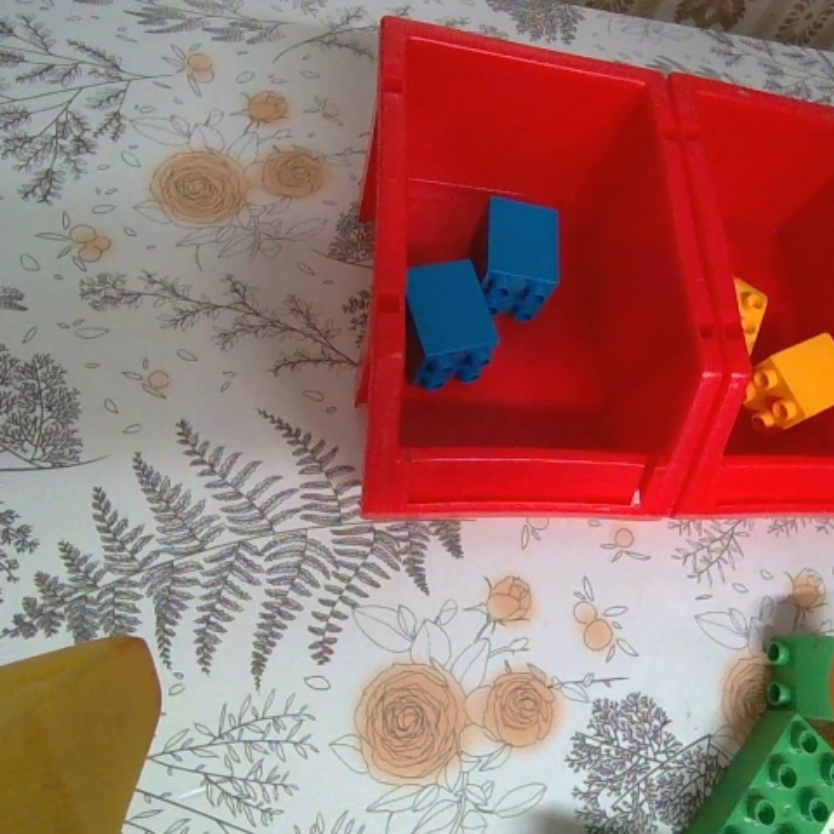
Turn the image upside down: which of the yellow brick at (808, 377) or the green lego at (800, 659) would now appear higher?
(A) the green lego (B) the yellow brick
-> A
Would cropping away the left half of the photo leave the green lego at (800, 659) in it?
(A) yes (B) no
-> A
